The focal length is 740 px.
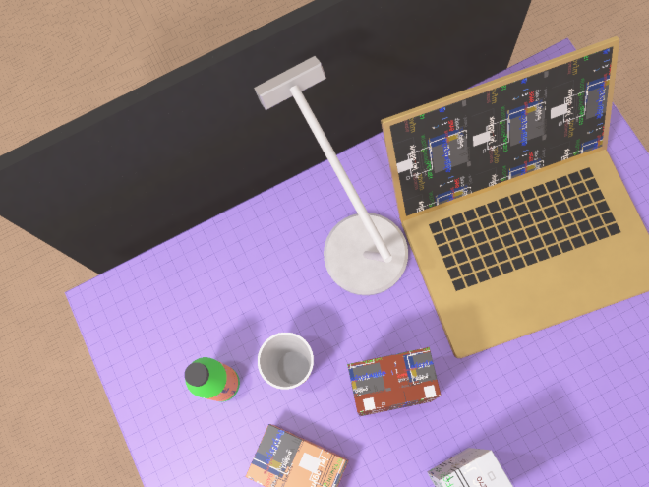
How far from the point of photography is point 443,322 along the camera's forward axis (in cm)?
111.2

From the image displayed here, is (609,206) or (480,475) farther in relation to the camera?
(609,206)

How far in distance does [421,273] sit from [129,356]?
466 millimetres

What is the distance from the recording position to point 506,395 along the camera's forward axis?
1.09m

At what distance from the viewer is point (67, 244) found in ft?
4.23

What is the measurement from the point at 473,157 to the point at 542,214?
14.8 centimetres

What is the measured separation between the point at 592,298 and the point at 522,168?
8.59 inches

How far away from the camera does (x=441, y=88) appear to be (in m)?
1.47

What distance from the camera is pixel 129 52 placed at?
2267mm

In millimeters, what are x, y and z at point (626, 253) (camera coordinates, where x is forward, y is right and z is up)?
(1121, 449, -14)

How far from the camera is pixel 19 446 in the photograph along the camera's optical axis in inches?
78.28

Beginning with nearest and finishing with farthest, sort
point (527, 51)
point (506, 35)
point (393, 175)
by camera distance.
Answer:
point (393, 175)
point (506, 35)
point (527, 51)

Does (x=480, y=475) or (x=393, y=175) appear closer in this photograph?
(x=480, y=475)

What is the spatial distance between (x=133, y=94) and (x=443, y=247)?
0.51 meters

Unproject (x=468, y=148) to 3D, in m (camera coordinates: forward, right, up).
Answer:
(1.077, 0.207, 0.137)

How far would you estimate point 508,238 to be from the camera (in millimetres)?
1137

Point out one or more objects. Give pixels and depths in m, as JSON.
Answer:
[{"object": "cup", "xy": [285, 360], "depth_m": 1.120}, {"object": "bottle", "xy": [211, 380], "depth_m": 0.978}, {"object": "box", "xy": [393, 382], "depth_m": 0.939}]

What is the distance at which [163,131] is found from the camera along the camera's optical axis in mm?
1097
